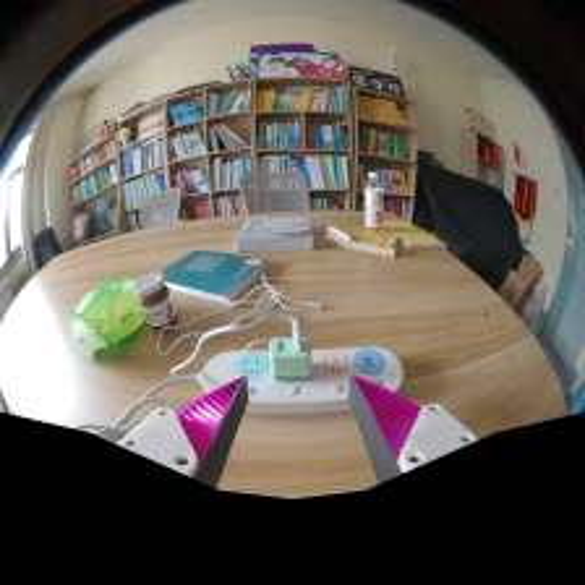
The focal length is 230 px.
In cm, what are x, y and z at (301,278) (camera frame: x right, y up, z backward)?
(1.9, 3.1, -49.1)

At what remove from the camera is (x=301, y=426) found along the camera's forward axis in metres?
0.218

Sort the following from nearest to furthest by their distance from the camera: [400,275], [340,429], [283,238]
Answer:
[340,429], [400,275], [283,238]

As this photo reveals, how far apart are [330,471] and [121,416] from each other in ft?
0.883

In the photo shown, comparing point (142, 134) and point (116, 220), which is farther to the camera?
point (116, 220)

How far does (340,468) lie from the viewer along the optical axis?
17.1 centimetres

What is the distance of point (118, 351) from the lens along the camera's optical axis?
0.991 feet

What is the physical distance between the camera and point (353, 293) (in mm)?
434

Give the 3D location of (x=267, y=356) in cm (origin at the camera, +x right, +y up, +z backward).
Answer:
(-3.0, -7.7, -26.8)

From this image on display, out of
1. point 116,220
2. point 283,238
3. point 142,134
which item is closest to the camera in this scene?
point 283,238

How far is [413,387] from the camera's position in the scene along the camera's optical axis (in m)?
0.246

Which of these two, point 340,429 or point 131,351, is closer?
point 340,429

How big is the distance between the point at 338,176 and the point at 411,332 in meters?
1.776

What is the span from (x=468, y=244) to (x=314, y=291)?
67.64 inches

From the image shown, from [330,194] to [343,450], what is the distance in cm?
200.4

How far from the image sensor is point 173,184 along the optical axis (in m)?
1.704

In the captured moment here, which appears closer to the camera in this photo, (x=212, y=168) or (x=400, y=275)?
(x=400, y=275)

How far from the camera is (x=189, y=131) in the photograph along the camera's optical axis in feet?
4.845

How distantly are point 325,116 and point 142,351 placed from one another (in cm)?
208.4

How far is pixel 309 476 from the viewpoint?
16.6 centimetres

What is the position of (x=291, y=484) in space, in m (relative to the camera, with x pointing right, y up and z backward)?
(-0.002, -0.185, -0.159)

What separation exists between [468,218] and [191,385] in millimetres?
2216

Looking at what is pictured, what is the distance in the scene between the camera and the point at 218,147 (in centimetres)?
157.4
